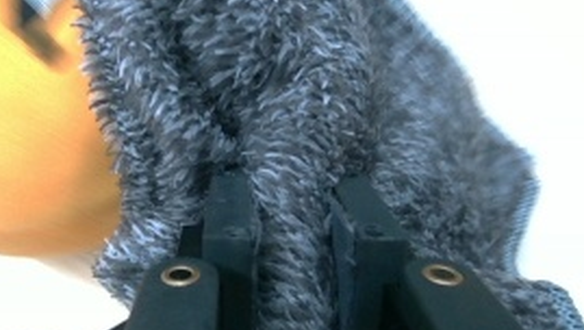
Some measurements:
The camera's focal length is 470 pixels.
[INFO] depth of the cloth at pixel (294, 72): 3.9 inches
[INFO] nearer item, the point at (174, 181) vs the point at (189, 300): The point at (189, 300)
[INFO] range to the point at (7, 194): 4.8 inches
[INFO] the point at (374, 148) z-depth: 4.2 inches
